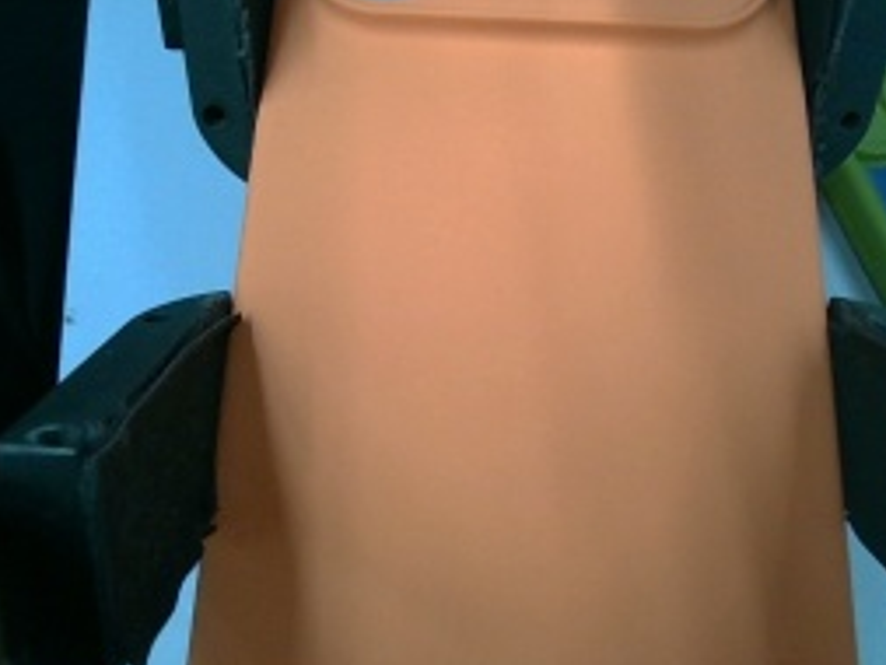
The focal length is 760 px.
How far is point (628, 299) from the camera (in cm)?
8.4
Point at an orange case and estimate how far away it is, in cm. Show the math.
Position in the image: (527, 463)
Edge pixels: (239, 280), (821, 280)
Span in pixels = 821 - 239 = 582 px
Physical span: about 6.5 cm
Depth = focal length * physical span / span in pixels = 760 * 6.5 / 582 = 8.5 cm
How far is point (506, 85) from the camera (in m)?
0.09
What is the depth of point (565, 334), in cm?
8.3
